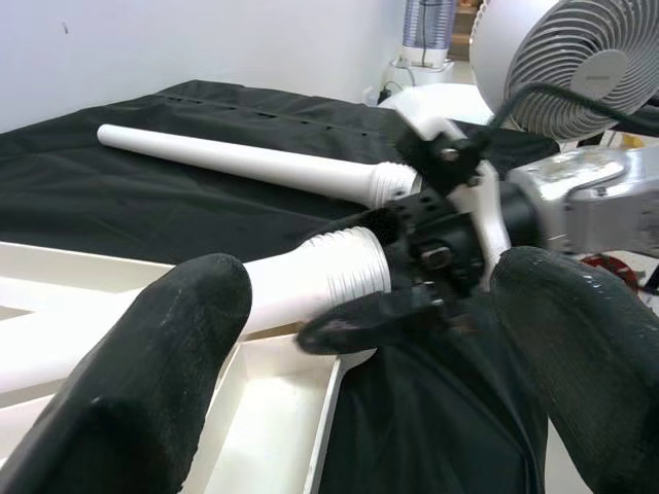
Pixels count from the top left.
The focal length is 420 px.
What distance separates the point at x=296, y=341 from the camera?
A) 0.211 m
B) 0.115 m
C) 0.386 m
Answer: A)
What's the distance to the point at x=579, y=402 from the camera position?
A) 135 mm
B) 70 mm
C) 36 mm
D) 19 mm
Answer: B)
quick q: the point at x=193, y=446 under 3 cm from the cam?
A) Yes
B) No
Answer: B)
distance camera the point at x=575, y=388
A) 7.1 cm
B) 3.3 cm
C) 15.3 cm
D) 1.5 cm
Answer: A)
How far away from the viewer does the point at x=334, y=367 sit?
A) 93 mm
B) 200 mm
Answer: B)
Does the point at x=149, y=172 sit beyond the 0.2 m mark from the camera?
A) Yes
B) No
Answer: A)
